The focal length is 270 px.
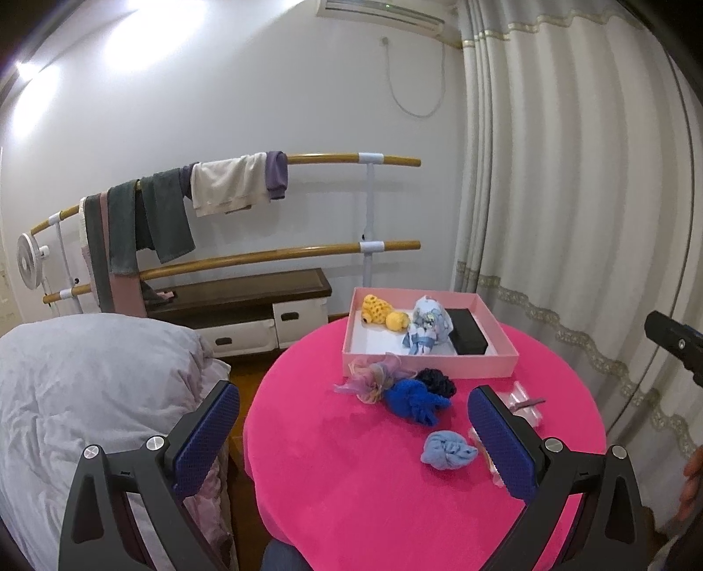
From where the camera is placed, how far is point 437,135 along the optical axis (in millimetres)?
1581

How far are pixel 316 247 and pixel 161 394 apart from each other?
1094 mm

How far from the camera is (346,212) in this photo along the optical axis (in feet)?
5.552

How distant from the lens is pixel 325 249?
1.405 metres

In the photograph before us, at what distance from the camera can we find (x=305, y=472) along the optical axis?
277mm

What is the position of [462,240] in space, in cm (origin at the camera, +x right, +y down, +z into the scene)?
(78.7, -45.7, 180.3)

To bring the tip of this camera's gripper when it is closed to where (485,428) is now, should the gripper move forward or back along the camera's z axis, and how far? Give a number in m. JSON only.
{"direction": "back", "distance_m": 0.039}

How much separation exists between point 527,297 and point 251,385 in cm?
162.7

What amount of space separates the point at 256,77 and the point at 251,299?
1315 mm

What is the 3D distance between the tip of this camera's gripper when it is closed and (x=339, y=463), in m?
0.221

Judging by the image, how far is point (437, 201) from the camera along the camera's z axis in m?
1.822

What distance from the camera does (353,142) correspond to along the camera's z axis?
148.5cm

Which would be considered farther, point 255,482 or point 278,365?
point 278,365

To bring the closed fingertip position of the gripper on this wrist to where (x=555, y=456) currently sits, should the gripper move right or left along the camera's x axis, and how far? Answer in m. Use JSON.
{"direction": "right", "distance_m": 0.062}

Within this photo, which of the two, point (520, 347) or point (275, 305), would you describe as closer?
point (520, 347)

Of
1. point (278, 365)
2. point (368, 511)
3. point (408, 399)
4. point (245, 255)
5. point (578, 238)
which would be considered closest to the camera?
point (368, 511)

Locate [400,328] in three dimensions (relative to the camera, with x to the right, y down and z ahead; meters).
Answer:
(0.100, 0.045, 0.549)

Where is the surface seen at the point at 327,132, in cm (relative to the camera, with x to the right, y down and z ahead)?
(-13.0, -103.1, 141.9)

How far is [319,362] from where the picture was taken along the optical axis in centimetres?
46.2

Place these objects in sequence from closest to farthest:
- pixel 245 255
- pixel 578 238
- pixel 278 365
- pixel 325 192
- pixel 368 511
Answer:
1. pixel 368 511
2. pixel 278 365
3. pixel 578 238
4. pixel 245 255
5. pixel 325 192

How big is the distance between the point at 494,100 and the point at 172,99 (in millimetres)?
1851

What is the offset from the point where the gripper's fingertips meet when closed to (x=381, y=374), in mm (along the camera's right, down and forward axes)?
(44, 58, 240)

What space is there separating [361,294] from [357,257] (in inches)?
48.08

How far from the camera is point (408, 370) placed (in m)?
0.390

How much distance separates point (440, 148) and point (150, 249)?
1952 mm

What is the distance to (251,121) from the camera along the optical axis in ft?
4.135
